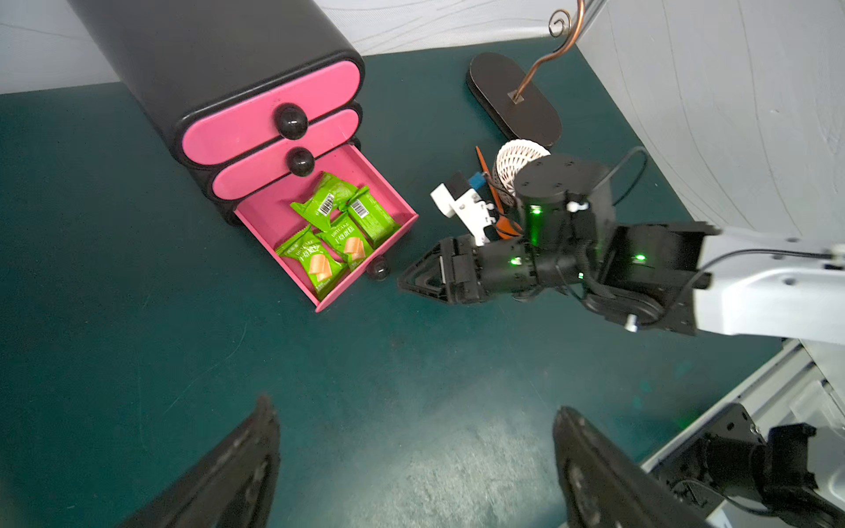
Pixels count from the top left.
Depth of the btm drawer at (273, 214) from the viewer? Report lengths in m.
Maybe 0.376 meters.

How far across, left or right, is the btm drawer at (273, 214) from the jaws? Report lengths in m.
I'd say 0.186 meters to the left.

